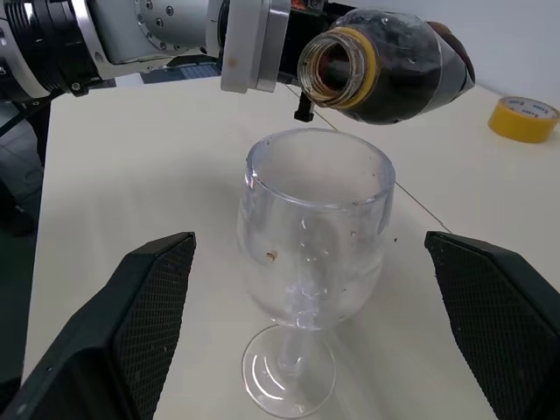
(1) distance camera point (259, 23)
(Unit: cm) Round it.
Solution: That's 17 centimetres.
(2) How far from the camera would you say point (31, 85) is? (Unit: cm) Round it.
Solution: Depth: 22 centimetres.
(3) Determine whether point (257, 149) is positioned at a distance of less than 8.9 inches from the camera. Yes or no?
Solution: yes
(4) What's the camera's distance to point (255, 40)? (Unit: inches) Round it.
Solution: About 7 inches.
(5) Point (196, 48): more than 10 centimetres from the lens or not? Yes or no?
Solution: yes
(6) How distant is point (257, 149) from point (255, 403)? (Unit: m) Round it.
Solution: roughly 0.17 metres
